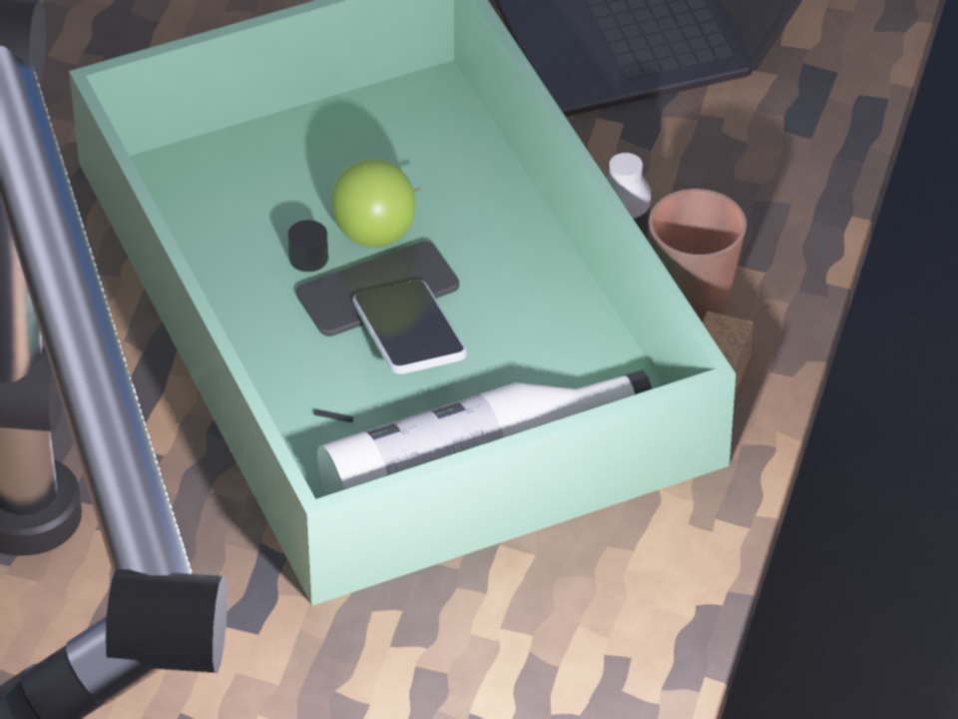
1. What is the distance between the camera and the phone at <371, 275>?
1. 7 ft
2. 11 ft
2.
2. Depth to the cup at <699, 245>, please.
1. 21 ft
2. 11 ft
2.
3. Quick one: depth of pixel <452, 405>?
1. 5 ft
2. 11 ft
2.
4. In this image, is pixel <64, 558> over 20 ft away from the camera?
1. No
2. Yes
1.
